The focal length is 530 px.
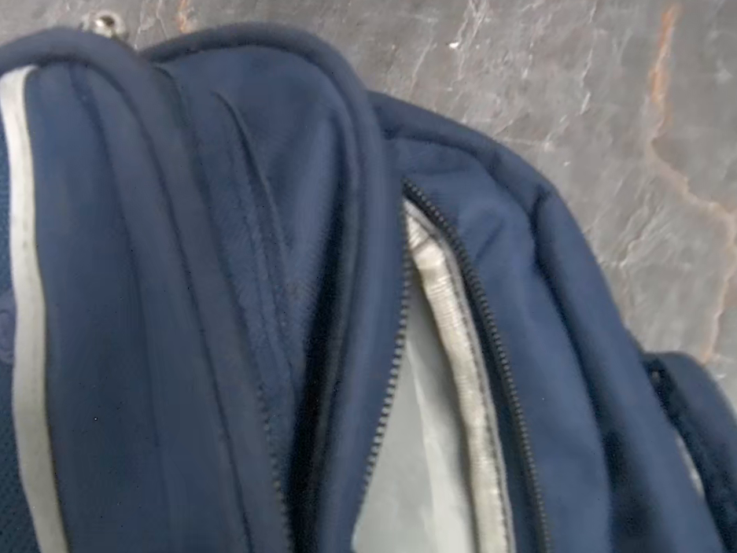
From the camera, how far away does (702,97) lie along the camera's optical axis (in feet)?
0.906

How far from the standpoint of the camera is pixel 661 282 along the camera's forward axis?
0.829ft

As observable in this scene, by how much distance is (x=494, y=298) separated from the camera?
0.541ft

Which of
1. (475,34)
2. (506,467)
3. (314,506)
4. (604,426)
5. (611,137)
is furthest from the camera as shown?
(475,34)

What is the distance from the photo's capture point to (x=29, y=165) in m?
0.108

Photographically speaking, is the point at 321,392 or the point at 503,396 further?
the point at 503,396

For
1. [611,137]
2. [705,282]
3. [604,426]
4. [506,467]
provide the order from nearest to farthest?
[506,467], [604,426], [705,282], [611,137]

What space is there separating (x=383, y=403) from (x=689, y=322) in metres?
0.197

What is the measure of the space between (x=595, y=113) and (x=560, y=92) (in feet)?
0.062

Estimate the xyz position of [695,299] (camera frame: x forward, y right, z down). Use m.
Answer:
(0.250, 0.131, 0.009)

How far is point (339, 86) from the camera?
11.5 centimetres

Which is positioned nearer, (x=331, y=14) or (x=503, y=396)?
(x=503, y=396)

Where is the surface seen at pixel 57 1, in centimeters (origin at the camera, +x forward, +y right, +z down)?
(33.7, -21.9, -18.3)

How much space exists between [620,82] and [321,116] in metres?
0.220

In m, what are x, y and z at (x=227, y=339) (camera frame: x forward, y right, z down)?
(0.086, -0.024, 0.010)

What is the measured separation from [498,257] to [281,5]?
227 mm

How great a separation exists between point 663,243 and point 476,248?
129mm

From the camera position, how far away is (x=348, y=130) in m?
0.110

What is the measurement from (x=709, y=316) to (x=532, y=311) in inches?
4.57

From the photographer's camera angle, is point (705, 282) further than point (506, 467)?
Yes

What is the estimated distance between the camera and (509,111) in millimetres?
282

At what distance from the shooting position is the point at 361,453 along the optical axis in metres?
0.091

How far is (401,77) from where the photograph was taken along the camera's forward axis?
29.4cm
